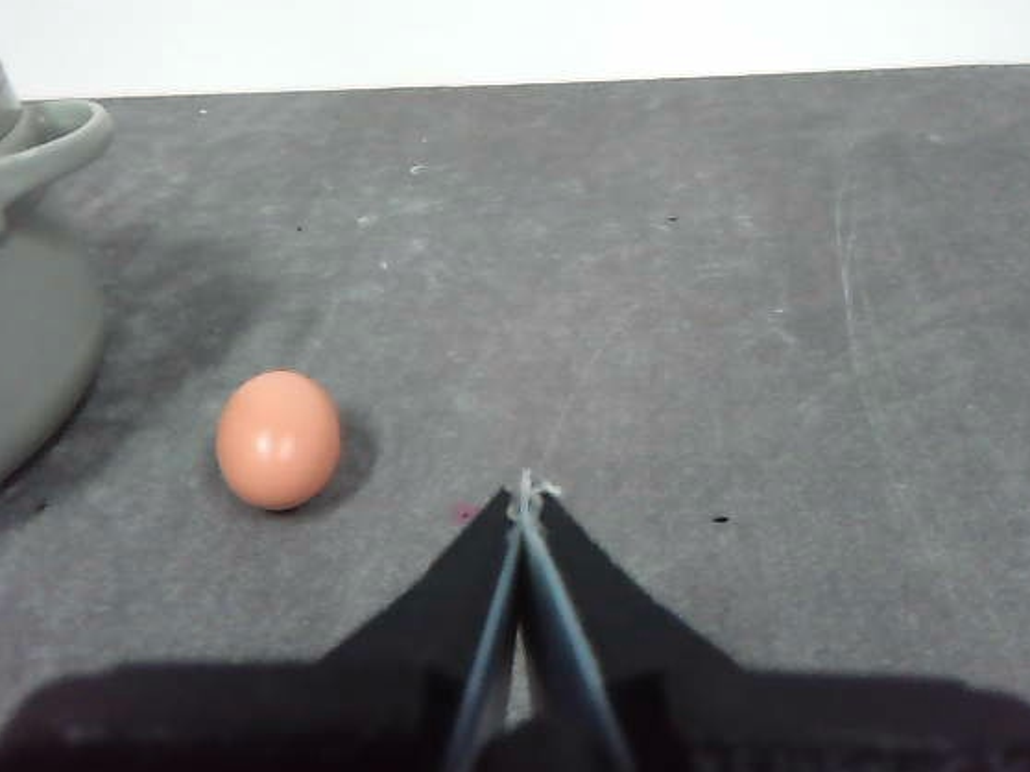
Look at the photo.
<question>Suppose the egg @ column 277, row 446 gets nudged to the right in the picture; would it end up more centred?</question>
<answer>yes</answer>
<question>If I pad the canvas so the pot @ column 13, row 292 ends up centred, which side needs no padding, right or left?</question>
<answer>right</answer>
